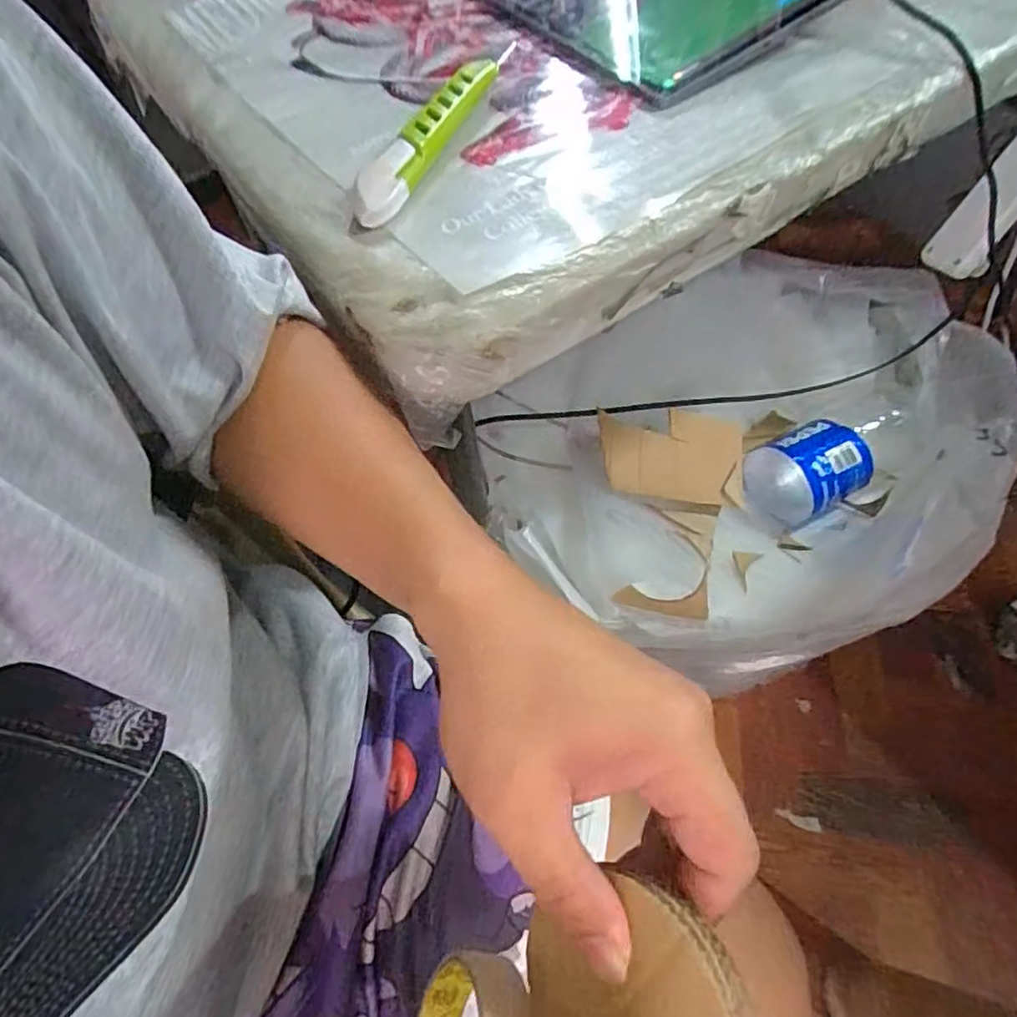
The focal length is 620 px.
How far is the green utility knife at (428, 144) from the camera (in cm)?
36.5
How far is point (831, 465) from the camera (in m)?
0.582
